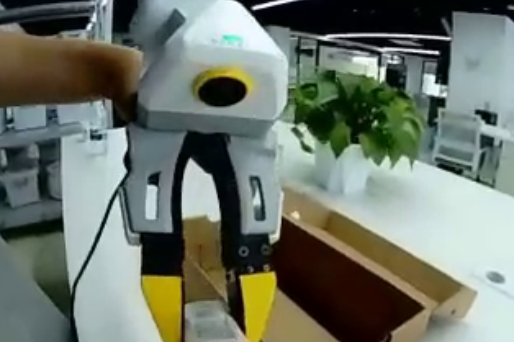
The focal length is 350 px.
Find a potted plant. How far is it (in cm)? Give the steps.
Position in the image: (362, 123)
Edge pixels: (330, 71), (377, 164)
Size in pixels = sqrt((377 - 330)**2 + (164 - 71)**2) = 104 px
Physical size ~ 23.0 cm
Distance = focal length * physical size / size in pixels = 350 * 23.0 / 104 = 77.4 cm
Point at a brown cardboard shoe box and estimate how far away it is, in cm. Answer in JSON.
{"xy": [357, 300], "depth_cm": 35.5}
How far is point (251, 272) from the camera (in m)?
0.180
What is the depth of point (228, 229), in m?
0.196
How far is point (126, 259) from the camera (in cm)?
51.5
